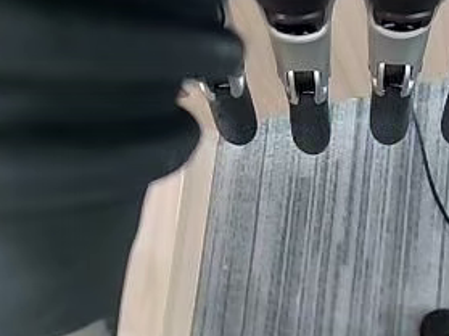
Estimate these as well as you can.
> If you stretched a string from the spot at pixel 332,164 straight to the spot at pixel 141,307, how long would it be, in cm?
About 32.5 centimeters.
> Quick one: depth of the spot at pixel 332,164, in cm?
I'd estimate 70.5 centimeters.
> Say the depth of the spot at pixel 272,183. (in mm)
735 millimeters.
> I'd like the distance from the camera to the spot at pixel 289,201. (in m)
It's roughly 0.715 meters from the lens.
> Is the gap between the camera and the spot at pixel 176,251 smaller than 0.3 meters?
no
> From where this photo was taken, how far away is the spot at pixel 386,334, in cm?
59.9 centimeters from the camera.
